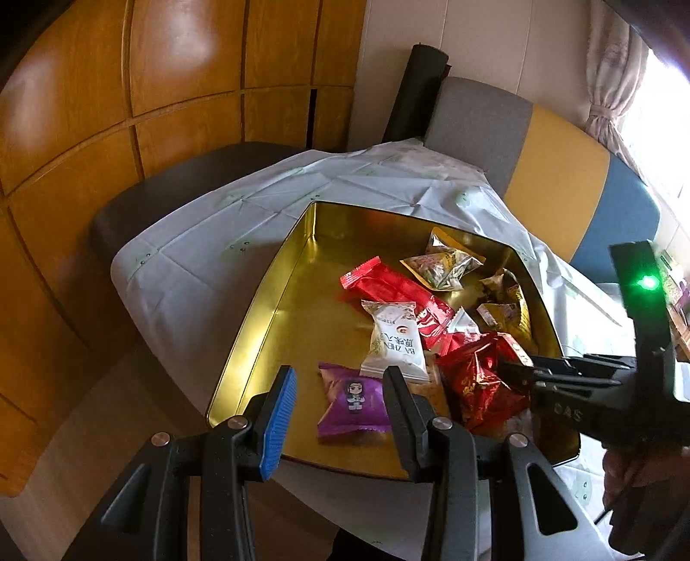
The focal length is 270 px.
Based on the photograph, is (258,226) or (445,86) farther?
(445,86)

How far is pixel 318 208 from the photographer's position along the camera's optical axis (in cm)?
30.5

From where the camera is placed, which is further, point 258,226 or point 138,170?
point 138,170

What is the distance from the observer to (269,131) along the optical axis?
81.7cm

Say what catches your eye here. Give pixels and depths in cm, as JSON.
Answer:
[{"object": "dark chair seat", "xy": [181, 181], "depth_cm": 45.5}, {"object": "gold tin", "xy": [276, 302], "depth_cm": 25.0}]

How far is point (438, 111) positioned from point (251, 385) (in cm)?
110.2

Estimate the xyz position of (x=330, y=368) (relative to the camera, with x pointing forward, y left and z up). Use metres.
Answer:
(0.200, 0.007, -0.051)

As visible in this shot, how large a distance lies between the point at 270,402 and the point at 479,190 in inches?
22.61

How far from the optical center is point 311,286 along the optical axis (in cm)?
27.4

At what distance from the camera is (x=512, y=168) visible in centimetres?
73.2

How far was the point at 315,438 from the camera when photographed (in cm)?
17.5

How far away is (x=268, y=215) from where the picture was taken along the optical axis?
14.41 inches

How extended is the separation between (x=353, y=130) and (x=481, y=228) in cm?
119.0

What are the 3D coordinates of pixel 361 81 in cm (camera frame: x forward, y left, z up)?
(103.6, -11.8, 115.8)

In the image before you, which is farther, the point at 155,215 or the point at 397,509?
the point at 155,215

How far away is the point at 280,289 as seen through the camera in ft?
0.843

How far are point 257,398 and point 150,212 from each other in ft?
1.501

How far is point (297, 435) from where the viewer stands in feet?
0.573
